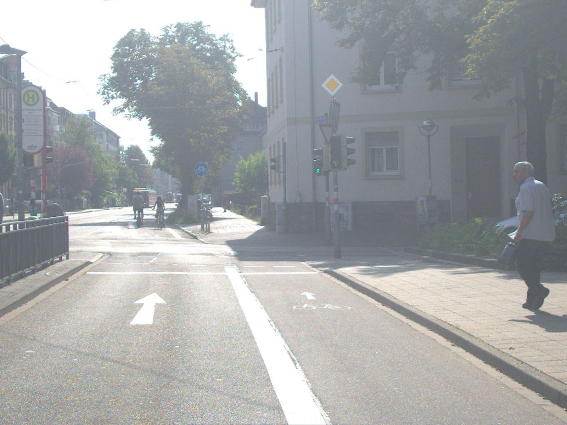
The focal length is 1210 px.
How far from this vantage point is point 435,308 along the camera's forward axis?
611 inches

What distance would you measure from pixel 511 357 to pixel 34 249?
11.7 metres

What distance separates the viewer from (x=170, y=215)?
57.5 m

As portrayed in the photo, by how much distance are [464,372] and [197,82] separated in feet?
208

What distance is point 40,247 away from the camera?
69.4 feet

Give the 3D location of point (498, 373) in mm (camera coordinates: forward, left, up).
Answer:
(10779, -1897, -1412)

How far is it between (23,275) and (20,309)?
365 centimetres

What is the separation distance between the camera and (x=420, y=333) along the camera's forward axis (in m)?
13.6

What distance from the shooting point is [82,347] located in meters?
12.2

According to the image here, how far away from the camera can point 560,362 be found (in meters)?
10.5

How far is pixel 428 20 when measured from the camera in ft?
121

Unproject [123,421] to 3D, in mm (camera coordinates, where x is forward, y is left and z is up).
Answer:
(8235, 1090, -1409)

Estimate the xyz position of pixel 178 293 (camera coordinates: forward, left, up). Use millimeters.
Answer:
(19427, 1687, -1286)

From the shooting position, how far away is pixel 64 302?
17.7m

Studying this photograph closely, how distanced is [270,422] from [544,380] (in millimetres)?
2704

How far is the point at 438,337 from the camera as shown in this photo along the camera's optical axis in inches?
516

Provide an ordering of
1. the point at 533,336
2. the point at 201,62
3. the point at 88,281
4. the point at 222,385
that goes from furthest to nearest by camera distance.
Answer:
the point at 201,62 > the point at 88,281 > the point at 533,336 > the point at 222,385

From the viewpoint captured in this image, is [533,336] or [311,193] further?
[311,193]

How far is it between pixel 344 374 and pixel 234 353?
171 centimetres

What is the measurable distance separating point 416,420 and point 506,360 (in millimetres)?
2693

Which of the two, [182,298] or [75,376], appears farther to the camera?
[182,298]

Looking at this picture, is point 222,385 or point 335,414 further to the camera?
point 222,385

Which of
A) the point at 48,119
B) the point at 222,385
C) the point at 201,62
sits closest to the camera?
the point at 222,385
